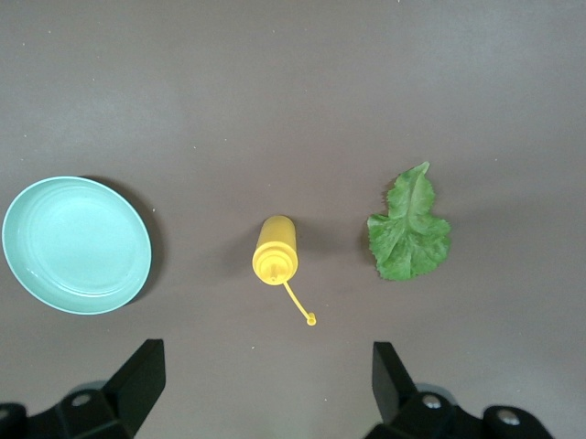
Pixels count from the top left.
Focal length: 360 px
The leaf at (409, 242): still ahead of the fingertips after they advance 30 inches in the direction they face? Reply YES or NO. NO
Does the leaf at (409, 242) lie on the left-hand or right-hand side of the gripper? For the leaf at (409, 242), it's right.
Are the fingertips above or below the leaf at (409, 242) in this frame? In the frame, the fingertips are below the leaf at (409, 242).
